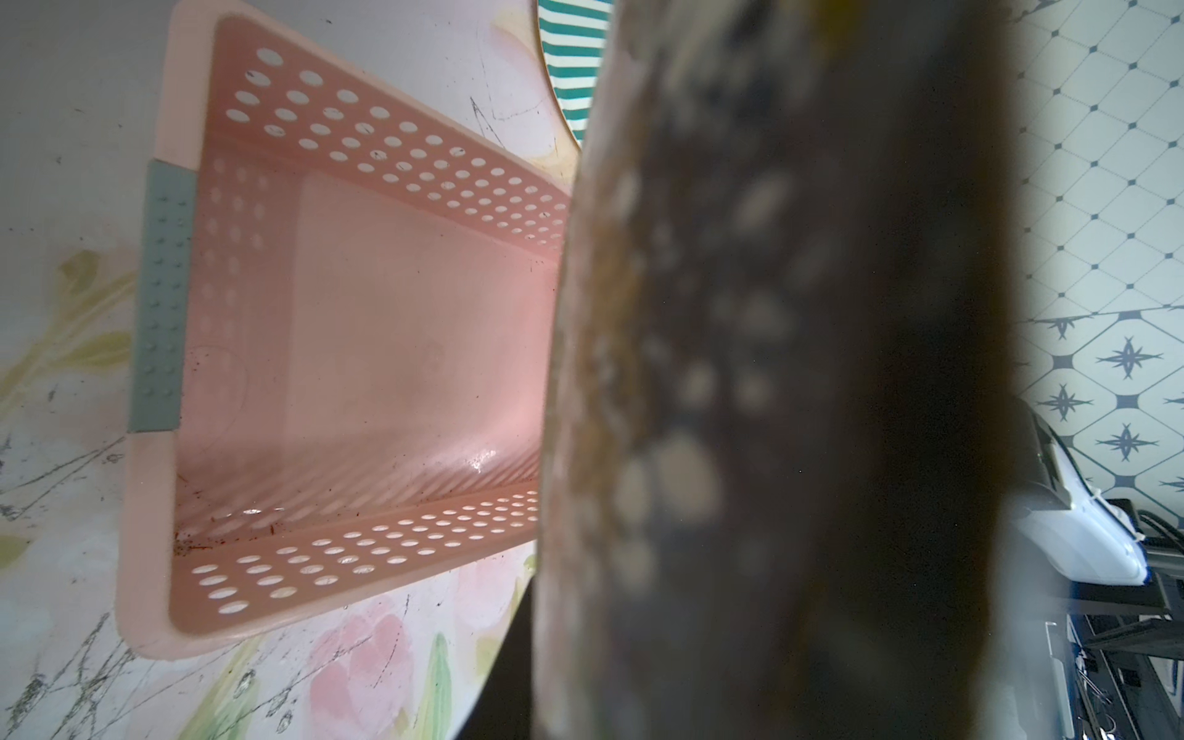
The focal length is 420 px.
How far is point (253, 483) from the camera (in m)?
0.205
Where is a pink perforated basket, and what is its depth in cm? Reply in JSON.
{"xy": [343, 471], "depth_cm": 23.6}
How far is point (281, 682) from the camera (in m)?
0.210
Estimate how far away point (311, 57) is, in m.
0.171
